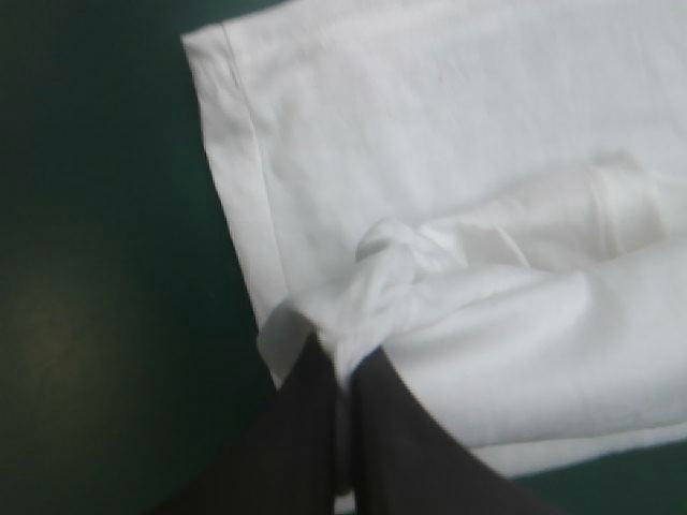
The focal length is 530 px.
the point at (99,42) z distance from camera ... 21 cm
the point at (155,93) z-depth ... 22 cm
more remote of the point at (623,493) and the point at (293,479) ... the point at (623,493)
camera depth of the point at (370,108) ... 22 cm
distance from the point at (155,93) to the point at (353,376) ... 16 cm
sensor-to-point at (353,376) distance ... 10 cm
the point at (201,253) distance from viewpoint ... 22 cm
